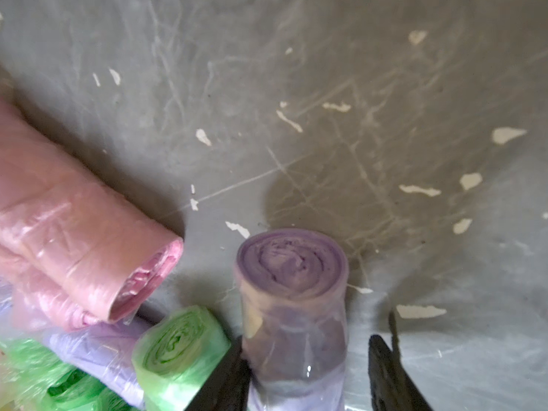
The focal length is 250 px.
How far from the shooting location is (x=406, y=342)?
0.307 ft

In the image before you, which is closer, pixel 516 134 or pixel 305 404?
pixel 516 134

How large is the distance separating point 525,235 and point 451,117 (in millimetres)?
39

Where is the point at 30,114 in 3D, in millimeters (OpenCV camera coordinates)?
(-106, -37, 125)

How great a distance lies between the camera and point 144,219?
0.108 metres

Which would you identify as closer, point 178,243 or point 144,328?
point 178,243

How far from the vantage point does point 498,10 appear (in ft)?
0.158

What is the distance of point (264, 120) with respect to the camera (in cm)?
8.1

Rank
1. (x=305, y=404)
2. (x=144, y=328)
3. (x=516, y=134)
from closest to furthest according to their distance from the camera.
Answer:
1. (x=516, y=134)
2. (x=305, y=404)
3. (x=144, y=328)

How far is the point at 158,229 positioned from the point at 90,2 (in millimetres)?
74

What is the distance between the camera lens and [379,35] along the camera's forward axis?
0.059 m

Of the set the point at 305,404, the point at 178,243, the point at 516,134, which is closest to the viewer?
the point at 516,134

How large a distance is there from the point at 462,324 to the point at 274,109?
0.094 m

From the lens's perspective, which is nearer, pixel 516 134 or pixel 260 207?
pixel 516 134

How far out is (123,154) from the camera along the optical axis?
0.369ft

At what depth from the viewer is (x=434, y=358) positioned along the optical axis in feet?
0.301

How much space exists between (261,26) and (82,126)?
0.090 m

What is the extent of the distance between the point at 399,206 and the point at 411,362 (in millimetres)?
67

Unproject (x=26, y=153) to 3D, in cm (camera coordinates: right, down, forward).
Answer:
(-9.1, -1.8, 10.5)

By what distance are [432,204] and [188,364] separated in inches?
4.31

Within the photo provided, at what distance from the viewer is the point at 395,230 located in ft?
0.254

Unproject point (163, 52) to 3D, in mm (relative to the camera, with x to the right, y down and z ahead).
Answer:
(-35, -46, 86)

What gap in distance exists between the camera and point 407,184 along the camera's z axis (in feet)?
0.230
